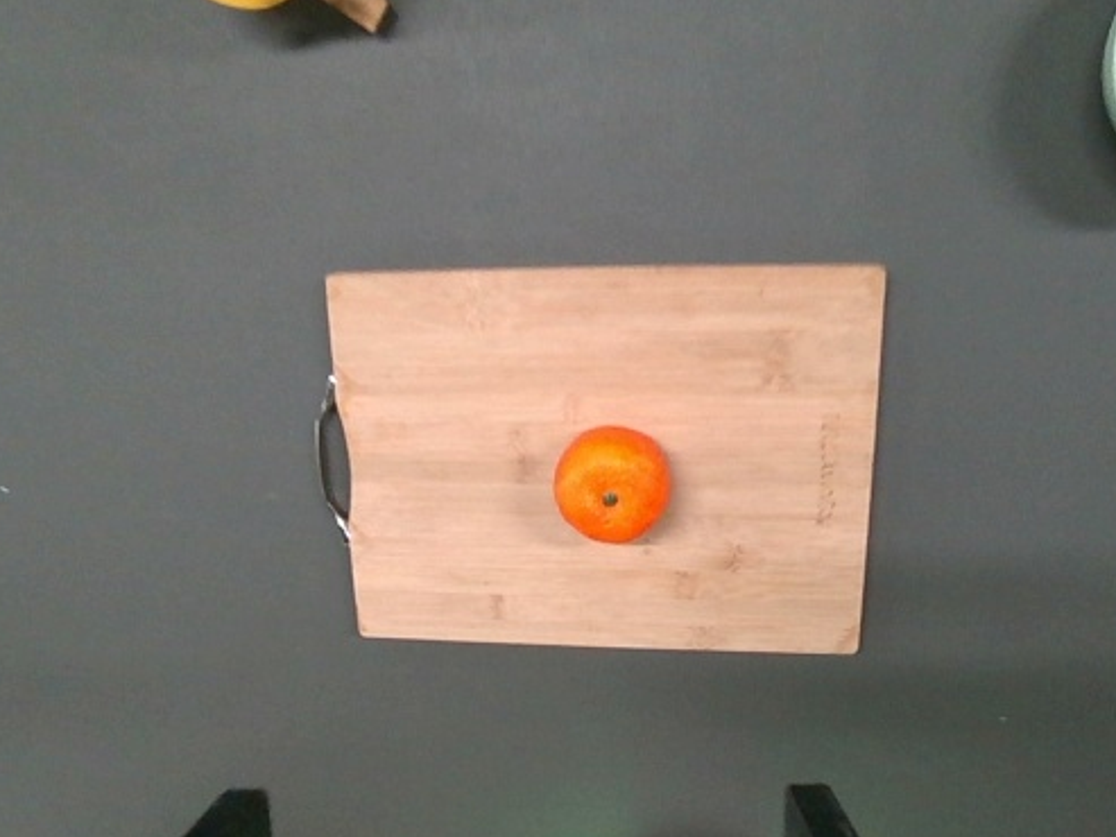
Operator: For a product photo, which of the wooden cutting board at column 471, row 376 or the orange at column 612, row 473 would fit in the smaller light tent?
Robot: The orange.
Operator: Would the gripper need to open wider for the wooden cutting board at column 471, row 376 than for the orange at column 612, row 473?
Robot: Yes.
